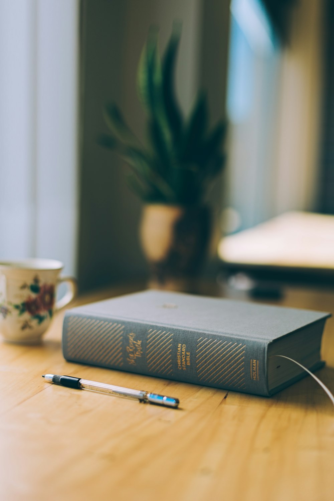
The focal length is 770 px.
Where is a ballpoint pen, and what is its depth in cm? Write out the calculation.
Pixel: (111, 389)
Opposite edges: (42, 376), (178, 403)
Size in pixels = √((178 − 42)² + (403 − 376)²) = 139 px
Physical size ≈ 13.5 cm
Distance from the camera = focal length × physical size / size in pixels = 770 × 13.5 / 139 = 74.8 cm
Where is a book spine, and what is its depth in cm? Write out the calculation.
Pixel: (167, 351)
Opposite edges: (62, 333), (265, 369)
Size in pixels = √((265 − 62)² + (369 − 333)²) = 206 px
Physical size ≈ 21.0 cm
Distance from the camera = focal length × physical size / size in pixels = 770 × 21.0 / 206 = 78.5 cm
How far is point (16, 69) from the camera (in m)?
1.26
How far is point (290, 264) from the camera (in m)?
1.73
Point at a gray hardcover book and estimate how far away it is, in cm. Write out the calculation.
Pixel: (196, 338)
Opposite edges: (62, 330), (319, 348)
Size in pixels = √((319 − 62)² + (348 − 330)²) = 258 px
Physical size ≈ 26.7 cm
Distance from the camera = focal length × physical size / size in pixels = 770 × 26.7 / 258 = 79.7 cm
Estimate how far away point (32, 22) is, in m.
1.28
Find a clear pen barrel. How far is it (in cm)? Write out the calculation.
Pixel: (112, 389)
Opposite edges: (79, 382), (145, 395)
Size in pixels = √((145 − 79)² + (395 − 382)²) = 67 px
Physical size ≈ 6.5 cm
Distance from the camera = focal length × physical size / size in pixels = 770 × 6.5 / 67 = 74.7 cm
